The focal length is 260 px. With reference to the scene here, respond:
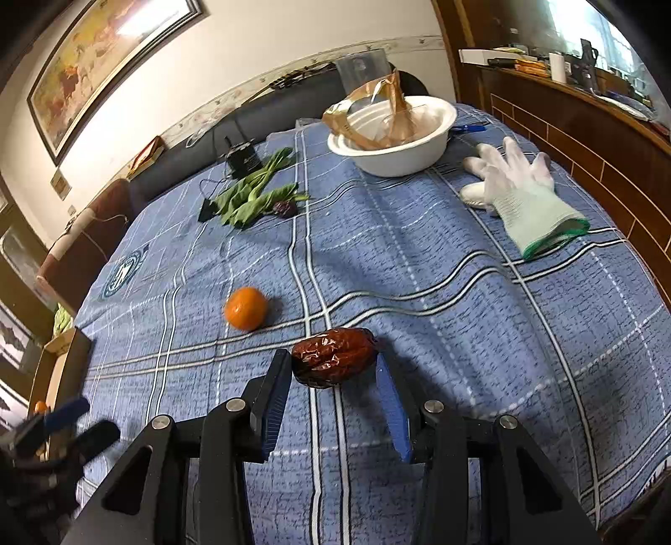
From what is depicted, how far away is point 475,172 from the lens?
0.672 ft

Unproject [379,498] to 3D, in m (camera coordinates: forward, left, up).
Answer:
(0.091, -0.023, -0.099)

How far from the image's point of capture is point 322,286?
0.173 m

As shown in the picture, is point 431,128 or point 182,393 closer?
point 182,393

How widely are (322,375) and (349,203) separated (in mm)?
168

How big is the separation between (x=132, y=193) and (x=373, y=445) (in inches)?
75.00

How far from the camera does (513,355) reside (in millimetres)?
96

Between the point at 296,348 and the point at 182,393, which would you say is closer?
the point at 296,348

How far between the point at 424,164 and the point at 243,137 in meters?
1.159

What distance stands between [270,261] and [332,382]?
4.86 inches

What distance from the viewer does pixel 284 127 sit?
1.025 meters

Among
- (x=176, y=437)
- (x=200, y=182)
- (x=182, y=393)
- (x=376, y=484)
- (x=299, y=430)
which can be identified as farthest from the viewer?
(x=200, y=182)

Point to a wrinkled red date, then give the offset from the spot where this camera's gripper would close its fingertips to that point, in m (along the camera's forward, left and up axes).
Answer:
(334, 356), offset (-0.012, 0.000, 0.005)

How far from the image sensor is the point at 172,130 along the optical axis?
1180mm

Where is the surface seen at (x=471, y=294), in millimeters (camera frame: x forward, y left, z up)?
(132, -80, -3)

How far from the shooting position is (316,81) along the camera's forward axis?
3.040 feet

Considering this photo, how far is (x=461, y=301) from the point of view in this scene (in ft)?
0.455

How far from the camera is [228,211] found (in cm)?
32.0
